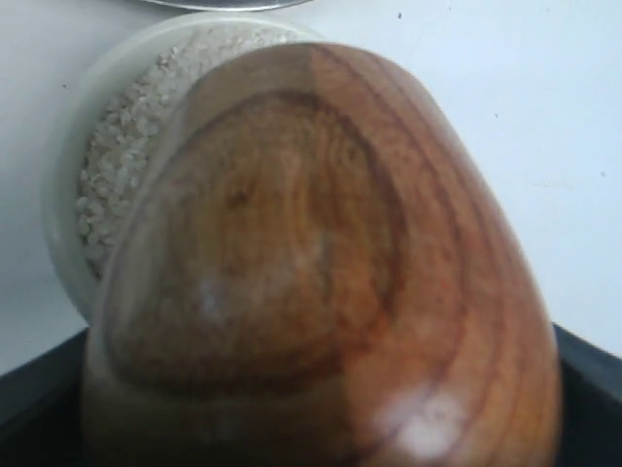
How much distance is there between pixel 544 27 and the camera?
0.914ft

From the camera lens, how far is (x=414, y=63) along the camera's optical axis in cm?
24.5

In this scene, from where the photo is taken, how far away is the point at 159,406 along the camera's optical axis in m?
0.06

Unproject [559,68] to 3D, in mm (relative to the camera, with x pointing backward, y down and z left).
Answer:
(-278, -83, -142)

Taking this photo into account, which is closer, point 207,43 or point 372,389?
point 372,389

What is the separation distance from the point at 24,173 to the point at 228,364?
0.524 ft

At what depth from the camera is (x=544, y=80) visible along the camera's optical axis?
0.27 meters

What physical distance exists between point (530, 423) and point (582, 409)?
1.5 cm

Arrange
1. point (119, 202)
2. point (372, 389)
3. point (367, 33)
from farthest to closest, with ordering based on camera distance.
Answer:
point (367, 33) → point (119, 202) → point (372, 389)

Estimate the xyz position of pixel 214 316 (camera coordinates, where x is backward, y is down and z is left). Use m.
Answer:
(-0.062, 0.013, 0.013)

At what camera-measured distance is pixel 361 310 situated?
2.43 inches

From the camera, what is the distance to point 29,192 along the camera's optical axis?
0.598 ft

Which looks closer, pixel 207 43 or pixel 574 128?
pixel 207 43

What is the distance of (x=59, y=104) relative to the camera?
0.621ft

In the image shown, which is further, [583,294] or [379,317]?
[583,294]

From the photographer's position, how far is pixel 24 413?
0.07m

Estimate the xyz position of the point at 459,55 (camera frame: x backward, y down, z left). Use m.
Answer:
(-0.256, -0.084, -0.078)

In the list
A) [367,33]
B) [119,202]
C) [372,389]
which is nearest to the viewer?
[372,389]

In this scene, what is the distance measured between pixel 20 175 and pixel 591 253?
278mm

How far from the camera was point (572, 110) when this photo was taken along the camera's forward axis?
0.906 ft

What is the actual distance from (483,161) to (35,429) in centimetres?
23.0

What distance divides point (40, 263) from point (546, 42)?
28.0 cm
